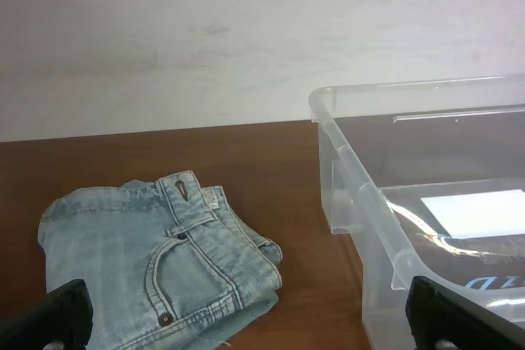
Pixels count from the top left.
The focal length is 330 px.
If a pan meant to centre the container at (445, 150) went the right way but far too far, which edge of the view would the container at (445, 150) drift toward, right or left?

Left

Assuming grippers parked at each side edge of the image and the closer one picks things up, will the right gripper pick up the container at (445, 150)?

Yes

